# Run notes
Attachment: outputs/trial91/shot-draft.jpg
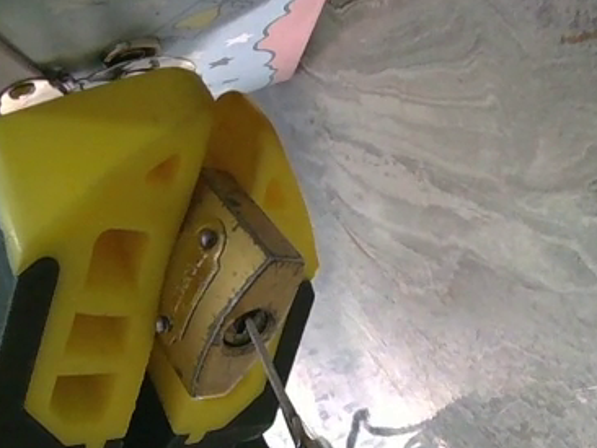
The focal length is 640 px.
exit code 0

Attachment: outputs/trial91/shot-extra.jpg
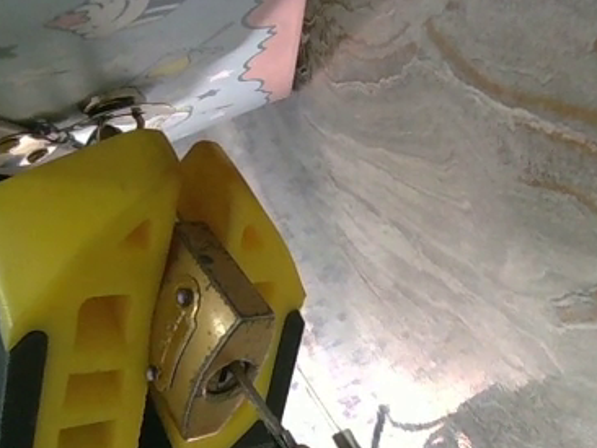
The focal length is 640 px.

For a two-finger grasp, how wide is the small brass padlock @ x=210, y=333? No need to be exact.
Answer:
21 millimetres
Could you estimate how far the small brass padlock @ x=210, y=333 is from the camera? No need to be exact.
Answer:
103 millimetres
